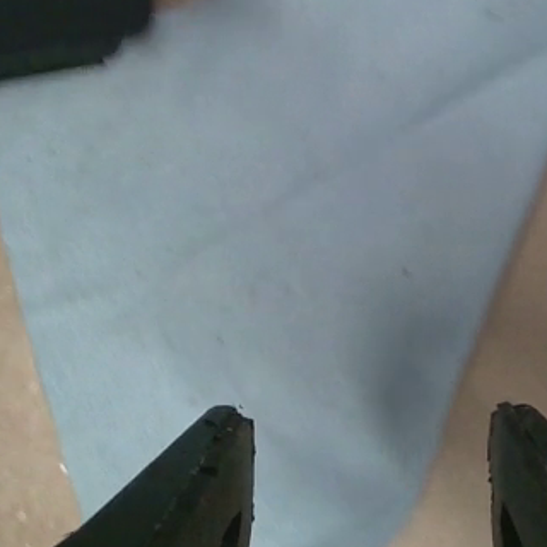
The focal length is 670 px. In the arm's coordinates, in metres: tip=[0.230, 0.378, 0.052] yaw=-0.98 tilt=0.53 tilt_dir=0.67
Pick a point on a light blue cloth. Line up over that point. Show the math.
Light blue cloth: pixel (262, 212)
Where the gripper would land: (382, 392)
Gap right in the picture ≈ -0.025 m
Gap up in the picture ≈ 0.036 m
Picture right, in the arm's axes = (cos(yaw), sin(yaw)) = (cos(-0.98), sin(-0.98)) = (0.557, -0.830)
Picture up, in the arm's axes = (-sin(yaw), cos(yaw)) = (0.830, 0.557)
Move = gap right × picture right + gap up × picture up = -0.025 × (0.557, -0.830) + 0.036 × (0.830, 0.557) = (0.016, 0.041) m
New position = tip + move = (0.230, 0.378) + (0.016, 0.041) = (0.246, 0.419) m
Distance to move = √(0.016² + 0.041²) = 0.044 m
Already lined up (within 0.02 m)? 0.044 ≥ 0.02, so no
